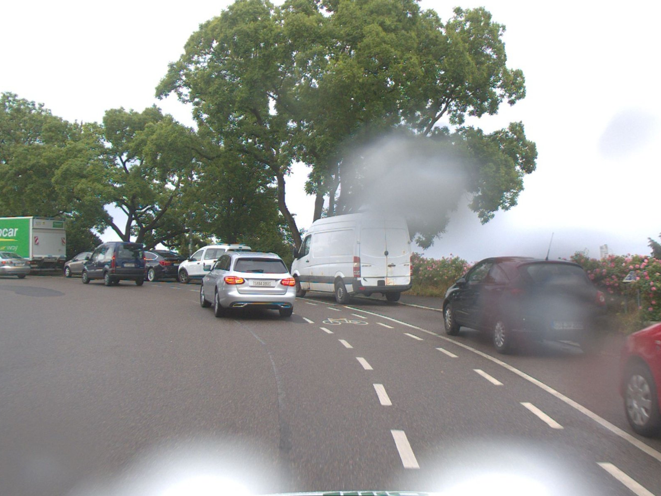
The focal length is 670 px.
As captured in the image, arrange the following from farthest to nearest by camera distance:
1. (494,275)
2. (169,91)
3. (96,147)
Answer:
(96,147), (169,91), (494,275)

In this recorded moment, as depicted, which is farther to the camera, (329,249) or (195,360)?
(329,249)

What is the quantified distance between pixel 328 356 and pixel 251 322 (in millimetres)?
4564

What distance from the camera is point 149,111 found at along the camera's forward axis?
41879mm

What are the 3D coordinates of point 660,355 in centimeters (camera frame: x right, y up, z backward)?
(276, -86, -555)

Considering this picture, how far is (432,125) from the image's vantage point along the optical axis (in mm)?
29595

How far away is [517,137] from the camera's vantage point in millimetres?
30319

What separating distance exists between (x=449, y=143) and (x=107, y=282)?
16638mm

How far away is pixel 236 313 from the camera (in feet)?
47.2

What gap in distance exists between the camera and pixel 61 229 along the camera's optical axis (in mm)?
42373

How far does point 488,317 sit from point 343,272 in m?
9.59

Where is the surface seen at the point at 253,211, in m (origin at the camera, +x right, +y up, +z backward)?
(-4.35, 1.93, -37.47)

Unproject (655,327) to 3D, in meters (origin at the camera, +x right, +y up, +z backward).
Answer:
(2.84, -0.66, -5.79)

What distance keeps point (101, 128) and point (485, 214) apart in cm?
2578

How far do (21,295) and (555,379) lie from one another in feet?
66.3

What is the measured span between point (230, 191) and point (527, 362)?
92.4 feet

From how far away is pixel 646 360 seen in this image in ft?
19.5

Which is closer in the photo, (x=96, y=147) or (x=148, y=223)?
(x=96, y=147)

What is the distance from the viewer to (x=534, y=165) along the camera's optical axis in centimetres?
3008

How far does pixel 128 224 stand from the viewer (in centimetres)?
4717

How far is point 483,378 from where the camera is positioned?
812cm

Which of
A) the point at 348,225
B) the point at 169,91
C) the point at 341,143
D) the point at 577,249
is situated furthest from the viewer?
the point at 169,91

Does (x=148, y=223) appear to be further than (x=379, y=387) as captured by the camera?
Yes
